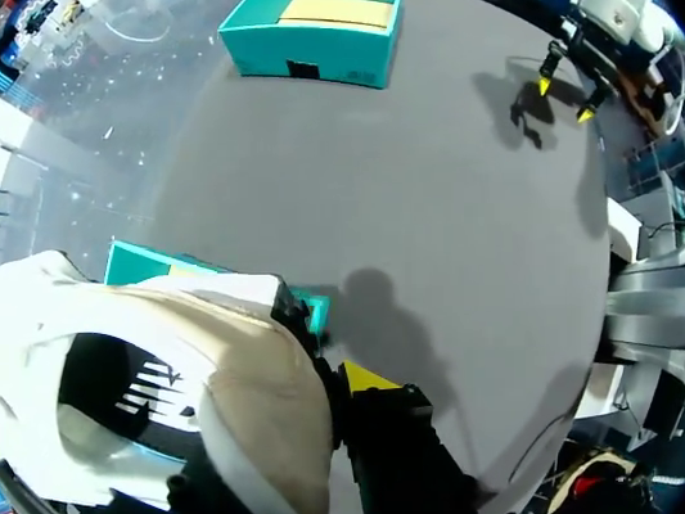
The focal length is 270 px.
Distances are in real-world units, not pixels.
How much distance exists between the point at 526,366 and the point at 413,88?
0.567m

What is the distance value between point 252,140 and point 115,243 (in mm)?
288

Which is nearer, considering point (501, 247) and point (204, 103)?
point (501, 247)

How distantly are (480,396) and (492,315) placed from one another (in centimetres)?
14.3

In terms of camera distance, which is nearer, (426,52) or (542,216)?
(542,216)

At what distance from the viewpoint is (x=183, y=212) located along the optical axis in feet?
1.371

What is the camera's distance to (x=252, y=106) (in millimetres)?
443

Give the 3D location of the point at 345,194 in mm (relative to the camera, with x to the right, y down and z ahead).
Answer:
(4, -98, 420)

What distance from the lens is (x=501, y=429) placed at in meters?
0.369

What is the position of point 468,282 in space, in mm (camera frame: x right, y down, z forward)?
(203, 39, 404)

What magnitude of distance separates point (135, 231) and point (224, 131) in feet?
0.849

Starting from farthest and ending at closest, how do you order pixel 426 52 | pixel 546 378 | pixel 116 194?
pixel 426 52 > pixel 116 194 > pixel 546 378

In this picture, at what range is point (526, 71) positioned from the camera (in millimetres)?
460

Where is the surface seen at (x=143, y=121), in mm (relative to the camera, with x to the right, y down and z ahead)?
(-455, -320, 445)

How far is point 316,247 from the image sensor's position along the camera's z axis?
1.347 ft

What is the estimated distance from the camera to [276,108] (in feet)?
1.448

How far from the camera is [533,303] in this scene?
39.8 centimetres

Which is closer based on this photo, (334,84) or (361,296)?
(361,296)

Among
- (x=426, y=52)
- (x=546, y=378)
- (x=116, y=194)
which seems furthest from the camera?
(x=426, y=52)

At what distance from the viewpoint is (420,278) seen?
15.94 inches

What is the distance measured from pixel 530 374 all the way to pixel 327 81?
2.211 ft

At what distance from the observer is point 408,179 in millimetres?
423

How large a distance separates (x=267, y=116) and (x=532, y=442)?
841 millimetres
